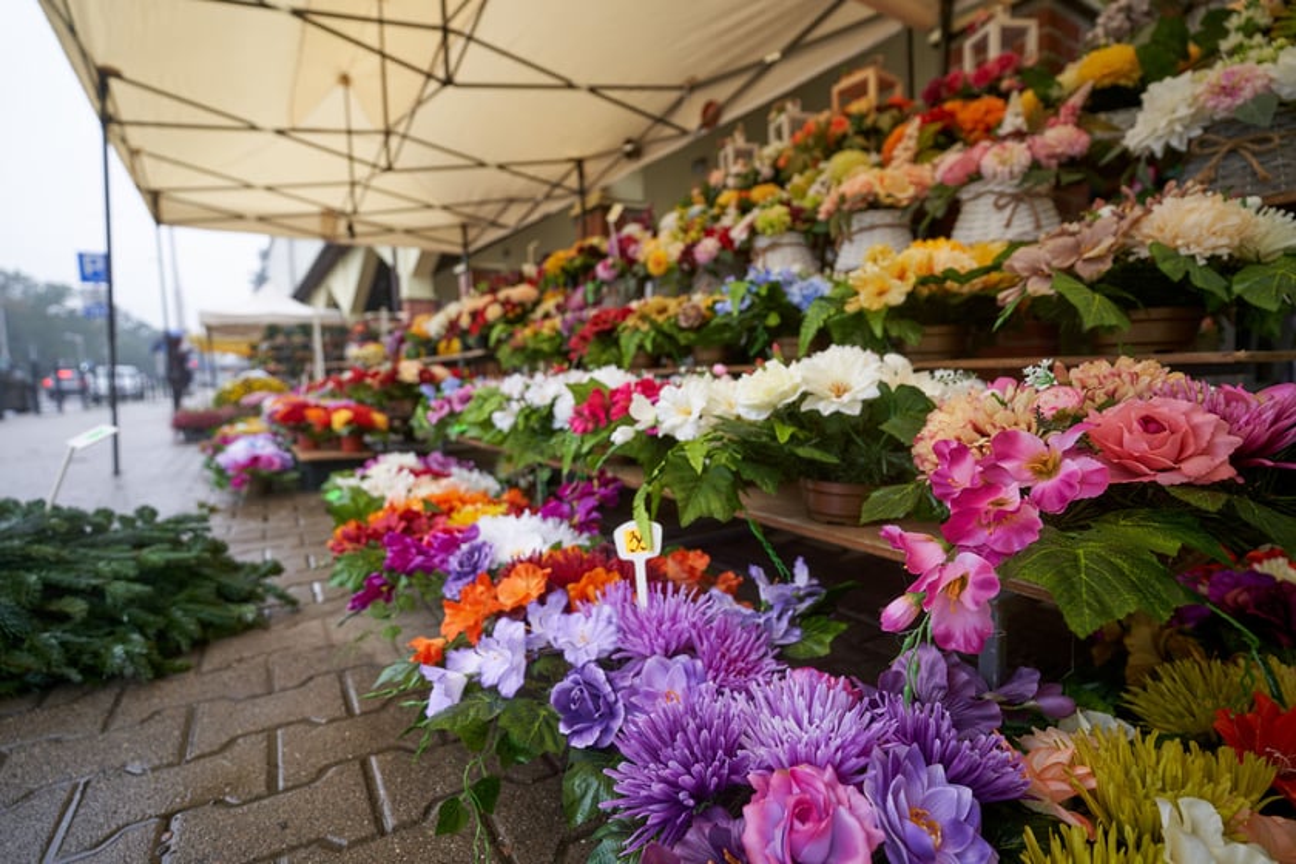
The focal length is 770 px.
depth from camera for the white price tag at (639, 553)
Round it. approximately 76 centimeters
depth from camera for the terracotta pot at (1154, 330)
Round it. approximately 87 centimeters
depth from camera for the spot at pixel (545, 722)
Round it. approximately 70 centimeters
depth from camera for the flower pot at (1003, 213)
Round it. approximately 110 centimeters
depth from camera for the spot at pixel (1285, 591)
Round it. approximately 74 centimeters
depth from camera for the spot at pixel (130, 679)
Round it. approximately 110 centimeters
